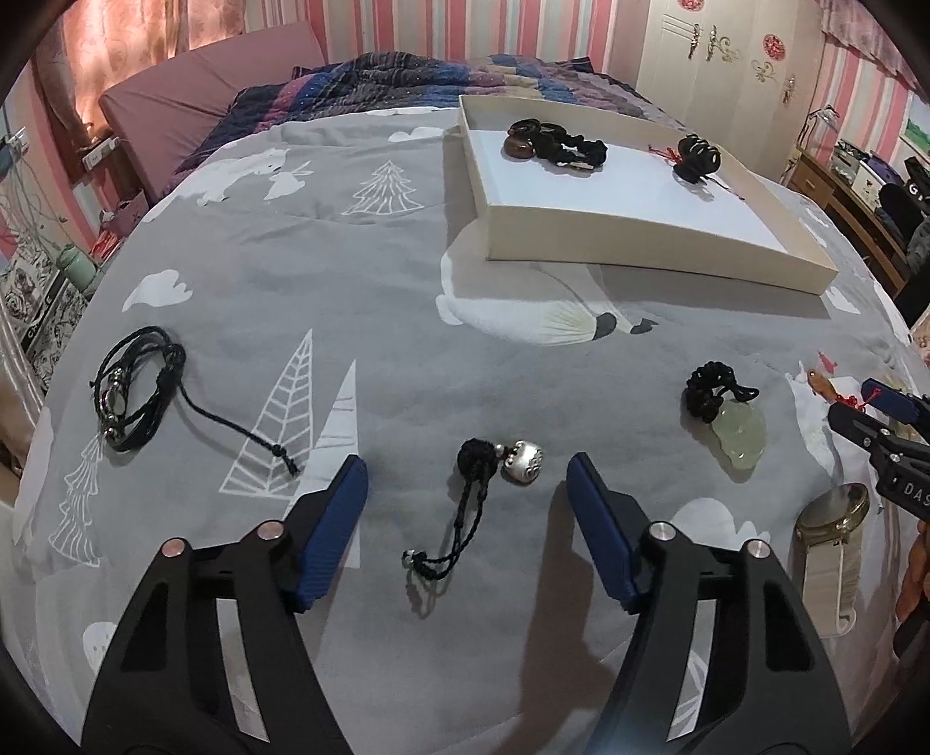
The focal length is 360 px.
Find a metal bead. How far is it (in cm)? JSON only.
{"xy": [524, 460], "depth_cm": 12.5}
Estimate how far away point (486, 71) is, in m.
1.388
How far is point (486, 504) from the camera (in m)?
0.117
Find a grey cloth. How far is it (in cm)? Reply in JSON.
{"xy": [343, 237], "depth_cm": 19.3}
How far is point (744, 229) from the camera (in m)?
0.241
